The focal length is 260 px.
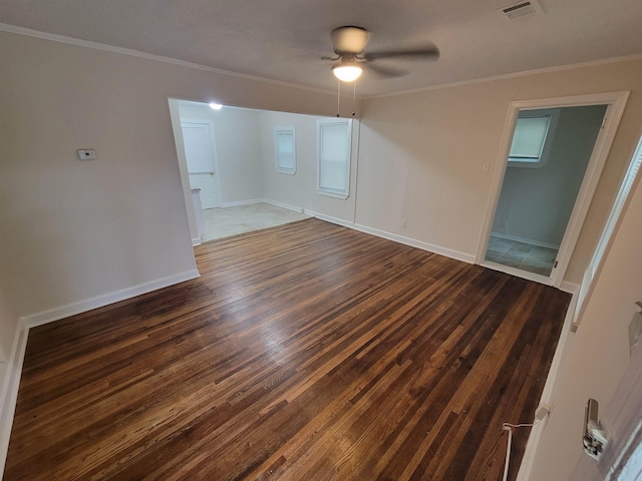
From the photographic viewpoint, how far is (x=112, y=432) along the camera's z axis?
1.51m

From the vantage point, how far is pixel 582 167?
3912 millimetres

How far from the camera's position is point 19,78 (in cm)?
199

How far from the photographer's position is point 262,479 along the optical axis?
130 centimetres

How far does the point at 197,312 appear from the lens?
260 centimetres

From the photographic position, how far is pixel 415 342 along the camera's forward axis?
87.3 inches

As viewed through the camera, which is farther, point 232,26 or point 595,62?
point 595,62

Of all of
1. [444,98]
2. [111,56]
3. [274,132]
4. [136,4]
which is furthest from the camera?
[274,132]

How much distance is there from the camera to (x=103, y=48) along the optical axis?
224cm

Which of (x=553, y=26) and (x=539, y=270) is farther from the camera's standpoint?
(x=539, y=270)

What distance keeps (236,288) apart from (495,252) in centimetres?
400

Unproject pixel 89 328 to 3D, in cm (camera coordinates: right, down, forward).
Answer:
(-210, 80, 237)

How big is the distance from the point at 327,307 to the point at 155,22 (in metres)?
2.67

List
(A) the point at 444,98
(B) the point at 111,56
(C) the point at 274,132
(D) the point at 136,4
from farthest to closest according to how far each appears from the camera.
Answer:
(C) the point at 274,132, (A) the point at 444,98, (B) the point at 111,56, (D) the point at 136,4

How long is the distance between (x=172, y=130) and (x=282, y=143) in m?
3.98

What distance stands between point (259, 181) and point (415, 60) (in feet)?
19.5

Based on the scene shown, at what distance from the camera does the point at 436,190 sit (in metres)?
3.89

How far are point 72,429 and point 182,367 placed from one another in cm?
62

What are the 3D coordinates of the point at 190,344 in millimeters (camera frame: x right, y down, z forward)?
(-1096, 870, 2180)

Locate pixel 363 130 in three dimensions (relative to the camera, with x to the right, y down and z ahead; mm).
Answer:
(753, -1941, 4598)

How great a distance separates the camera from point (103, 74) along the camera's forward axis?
7.50 ft

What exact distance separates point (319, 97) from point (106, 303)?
3825mm

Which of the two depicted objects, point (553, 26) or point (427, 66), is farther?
point (427, 66)
